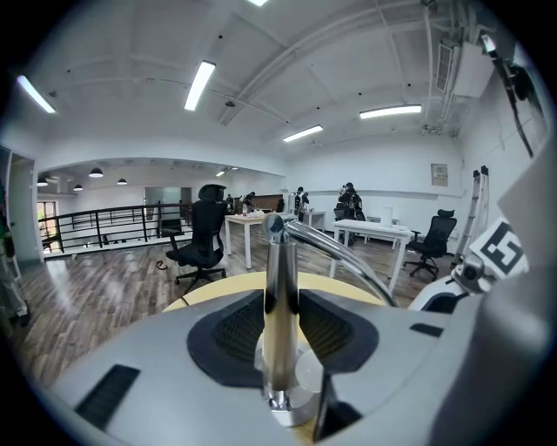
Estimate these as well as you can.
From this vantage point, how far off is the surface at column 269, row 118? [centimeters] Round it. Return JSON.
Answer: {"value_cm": 306}
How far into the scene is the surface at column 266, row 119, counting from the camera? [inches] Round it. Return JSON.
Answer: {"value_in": 124}
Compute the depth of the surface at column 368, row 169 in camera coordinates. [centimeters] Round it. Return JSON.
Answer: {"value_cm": 320}
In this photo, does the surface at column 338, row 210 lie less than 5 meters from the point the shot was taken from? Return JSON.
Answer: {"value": true}
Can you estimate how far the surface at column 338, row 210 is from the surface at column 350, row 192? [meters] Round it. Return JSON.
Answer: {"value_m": 0.59}
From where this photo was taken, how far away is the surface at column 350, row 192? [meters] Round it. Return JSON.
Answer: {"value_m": 3.11}
